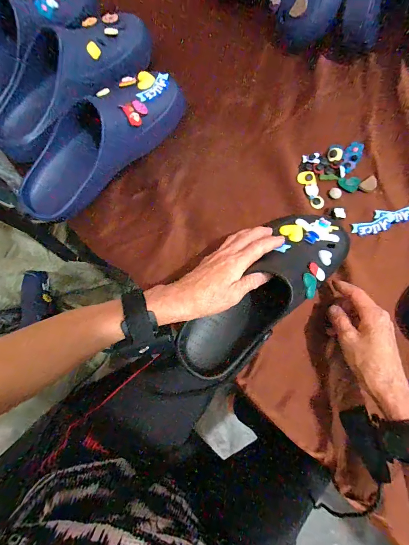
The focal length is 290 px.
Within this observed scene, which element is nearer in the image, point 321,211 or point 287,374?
point 287,374

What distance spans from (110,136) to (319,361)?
44.7 centimetres

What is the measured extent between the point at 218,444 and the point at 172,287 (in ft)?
2.498

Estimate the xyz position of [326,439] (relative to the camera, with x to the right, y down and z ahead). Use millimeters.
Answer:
(154, 211, 364)

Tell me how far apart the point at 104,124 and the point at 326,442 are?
1.772ft

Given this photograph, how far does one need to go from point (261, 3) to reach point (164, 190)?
0.349 meters

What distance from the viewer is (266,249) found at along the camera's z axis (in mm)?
349

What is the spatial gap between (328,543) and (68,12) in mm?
1405

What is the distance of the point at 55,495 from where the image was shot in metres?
0.352

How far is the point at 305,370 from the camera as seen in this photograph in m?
0.394

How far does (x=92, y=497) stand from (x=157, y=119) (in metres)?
0.522

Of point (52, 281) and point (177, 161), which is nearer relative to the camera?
point (177, 161)

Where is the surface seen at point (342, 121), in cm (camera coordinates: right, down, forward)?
(23.3, -25.4, 48.6)

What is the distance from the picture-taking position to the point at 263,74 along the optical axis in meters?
0.500

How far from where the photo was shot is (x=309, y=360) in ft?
1.300

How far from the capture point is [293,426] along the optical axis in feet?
1.243

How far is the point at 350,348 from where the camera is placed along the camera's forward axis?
1.072 ft

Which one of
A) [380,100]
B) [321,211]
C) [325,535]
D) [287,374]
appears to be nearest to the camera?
[287,374]

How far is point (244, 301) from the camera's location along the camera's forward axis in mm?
383

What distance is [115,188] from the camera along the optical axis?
45.5 centimetres

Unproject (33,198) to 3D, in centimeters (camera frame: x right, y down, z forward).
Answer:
(-25.8, -11.1, 44.0)

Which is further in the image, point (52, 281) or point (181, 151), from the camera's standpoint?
point (52, 281)

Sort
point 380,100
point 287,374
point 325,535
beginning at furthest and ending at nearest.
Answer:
1. point 325,535
2. point 380,100
3. point 287,374
